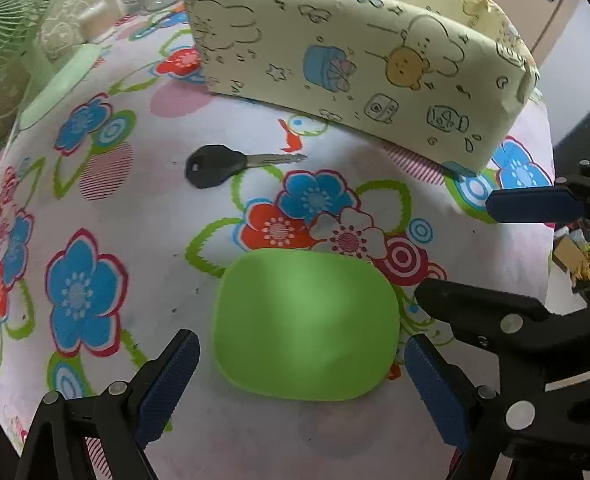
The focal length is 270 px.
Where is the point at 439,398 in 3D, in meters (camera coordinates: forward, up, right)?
(0.069, -0.052, 0.049)

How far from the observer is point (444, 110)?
0.113m

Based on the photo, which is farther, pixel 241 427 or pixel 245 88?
pixel 245 88

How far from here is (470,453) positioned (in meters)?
0.038

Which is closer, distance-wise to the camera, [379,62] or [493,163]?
[379,62]

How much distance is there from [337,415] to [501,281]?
0.129 meters

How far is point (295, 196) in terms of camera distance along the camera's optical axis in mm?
152

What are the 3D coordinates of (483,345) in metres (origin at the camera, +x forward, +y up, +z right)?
(0.064, -0.032, 0.059)

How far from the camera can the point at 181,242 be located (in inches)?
5.66

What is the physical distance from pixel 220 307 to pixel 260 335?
0.024 metres

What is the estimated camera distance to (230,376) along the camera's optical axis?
0.373 feet

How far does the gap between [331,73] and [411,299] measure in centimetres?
13.1

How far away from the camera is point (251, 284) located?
128 mm

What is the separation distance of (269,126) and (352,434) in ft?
0.629

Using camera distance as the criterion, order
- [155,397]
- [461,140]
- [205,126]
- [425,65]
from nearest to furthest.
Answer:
[155,397]
[425,65]
[461,140]
[205,126]

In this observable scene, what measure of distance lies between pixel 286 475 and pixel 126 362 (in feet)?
0.358

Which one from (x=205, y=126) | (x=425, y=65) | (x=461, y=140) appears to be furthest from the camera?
(x=205, y=126)

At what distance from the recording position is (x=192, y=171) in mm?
157

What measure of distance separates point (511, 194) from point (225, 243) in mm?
156

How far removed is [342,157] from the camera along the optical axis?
0.527 ft

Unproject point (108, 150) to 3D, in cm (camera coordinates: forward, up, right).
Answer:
(17.1, 7.5, -15.1)

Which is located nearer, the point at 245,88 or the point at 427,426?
the point at 427,426

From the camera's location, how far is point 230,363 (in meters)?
0.116
